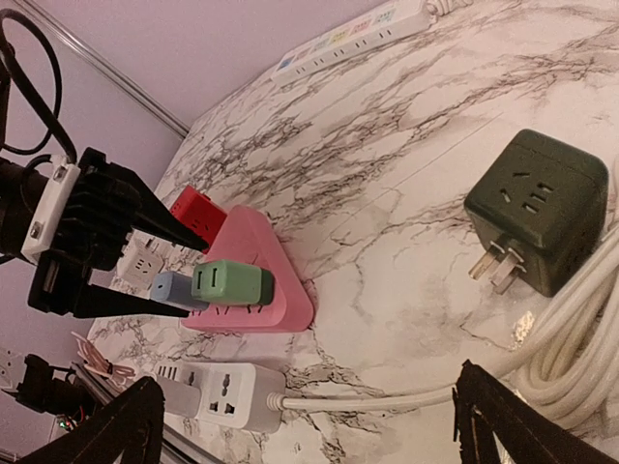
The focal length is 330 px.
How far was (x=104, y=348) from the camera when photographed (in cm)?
50.8

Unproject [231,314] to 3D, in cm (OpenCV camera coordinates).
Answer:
(-5.7, 6.9, 26.2)

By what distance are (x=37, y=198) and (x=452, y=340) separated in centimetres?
25.3

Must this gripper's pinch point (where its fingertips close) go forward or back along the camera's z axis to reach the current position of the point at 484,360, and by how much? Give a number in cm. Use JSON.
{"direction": "forward", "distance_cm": 5.7}

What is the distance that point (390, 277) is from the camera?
8.70 inches

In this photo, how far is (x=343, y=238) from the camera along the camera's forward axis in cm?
27.1

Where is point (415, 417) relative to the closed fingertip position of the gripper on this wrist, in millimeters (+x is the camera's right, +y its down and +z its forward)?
(62, 52, 64)

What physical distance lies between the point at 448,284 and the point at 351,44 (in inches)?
15.21

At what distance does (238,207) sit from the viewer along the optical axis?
1.018 ft

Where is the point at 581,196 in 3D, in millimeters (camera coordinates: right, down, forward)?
(118, -14, 106)

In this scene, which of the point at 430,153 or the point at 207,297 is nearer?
the point at 207,297

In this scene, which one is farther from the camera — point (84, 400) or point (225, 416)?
point (84, 400)

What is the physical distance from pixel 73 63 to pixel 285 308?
974mm

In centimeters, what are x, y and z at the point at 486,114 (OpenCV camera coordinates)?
(15.0, -9.4, 23.3)

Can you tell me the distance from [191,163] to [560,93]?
66.8 cm

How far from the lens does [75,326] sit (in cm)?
65.0

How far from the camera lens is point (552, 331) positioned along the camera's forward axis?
0.105 metres

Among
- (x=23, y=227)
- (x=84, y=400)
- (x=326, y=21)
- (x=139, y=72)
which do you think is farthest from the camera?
(x=139, y=72)

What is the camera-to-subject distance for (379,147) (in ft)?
0.992

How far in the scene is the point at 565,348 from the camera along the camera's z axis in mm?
110

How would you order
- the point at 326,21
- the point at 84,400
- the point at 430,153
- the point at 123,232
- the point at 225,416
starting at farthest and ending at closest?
the point at 326,21 → the point at 84,400 → the point at 430,153 → the point at 225,416 → the point at 123,232

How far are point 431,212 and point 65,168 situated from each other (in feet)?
0.725

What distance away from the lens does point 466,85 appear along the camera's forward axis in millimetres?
265

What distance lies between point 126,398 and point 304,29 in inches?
28.06

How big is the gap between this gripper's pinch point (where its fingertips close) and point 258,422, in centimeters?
13.5

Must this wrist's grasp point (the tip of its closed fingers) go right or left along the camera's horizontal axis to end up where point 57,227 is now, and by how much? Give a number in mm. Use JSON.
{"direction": "left", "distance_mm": 94}

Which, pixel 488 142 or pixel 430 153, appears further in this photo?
pixel 430 153
